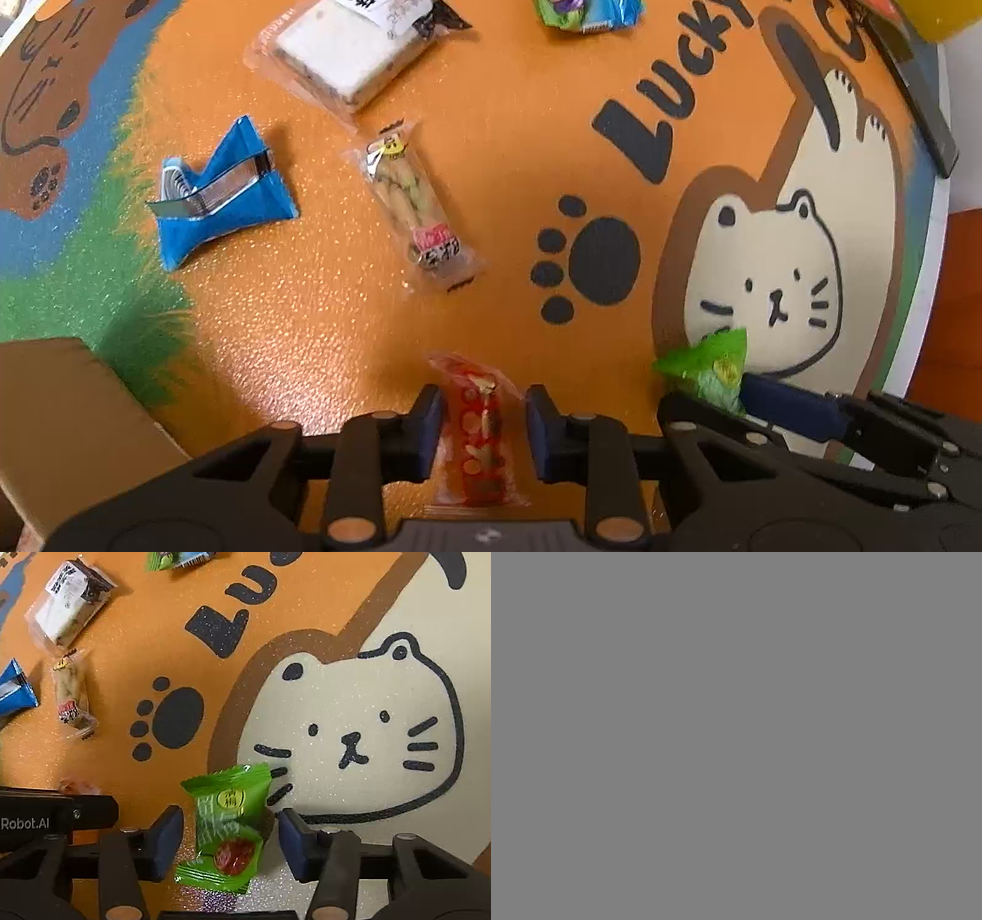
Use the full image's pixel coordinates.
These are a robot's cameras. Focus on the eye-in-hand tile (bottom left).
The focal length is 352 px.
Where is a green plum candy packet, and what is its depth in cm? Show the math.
Position in the image: (227, 824)
Edges: (219, 892), (228, 768)
Apparent span = sqrt((228 - 219)**2 + (892 - 768)**2) = 124 px
Physical span ~ 5.0 cm
Distance from the camera = focal length * physical span / apparent span = 352 * 5.0 / 124 = 14.2 cm
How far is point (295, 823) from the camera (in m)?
0.113
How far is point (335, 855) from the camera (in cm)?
8.0
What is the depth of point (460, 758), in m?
0.145
